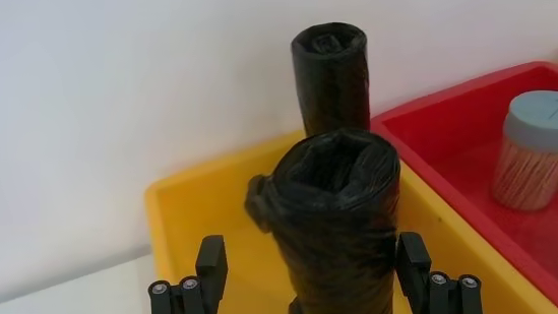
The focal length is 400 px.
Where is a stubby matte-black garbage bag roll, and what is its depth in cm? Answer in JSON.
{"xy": [325, 203], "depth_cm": 12.6}
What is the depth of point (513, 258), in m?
0.211
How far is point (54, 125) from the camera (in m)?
0.262
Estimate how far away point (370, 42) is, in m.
0.301
